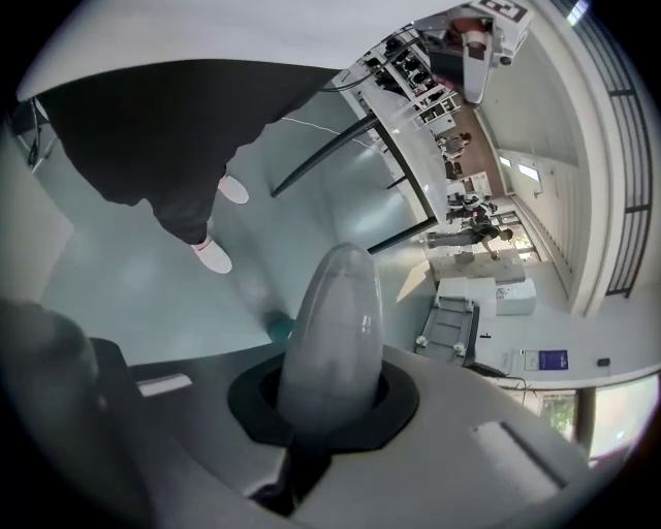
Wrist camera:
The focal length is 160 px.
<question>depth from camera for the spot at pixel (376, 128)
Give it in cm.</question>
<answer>Roughly 45.0 centimetres.</answer>
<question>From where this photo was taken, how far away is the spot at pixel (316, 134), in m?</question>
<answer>Roughly 1.160 metres.</answer>
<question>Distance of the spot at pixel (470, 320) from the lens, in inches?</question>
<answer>Roughly 65.1 inches.</answer>
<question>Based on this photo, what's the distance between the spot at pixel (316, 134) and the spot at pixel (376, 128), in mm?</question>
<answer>Roughly 998 millimetres.</answer>
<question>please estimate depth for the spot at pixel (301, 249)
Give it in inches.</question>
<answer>Roughly 37.9 inches.</answer>
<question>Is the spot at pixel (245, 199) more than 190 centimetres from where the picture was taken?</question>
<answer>No.</answer>
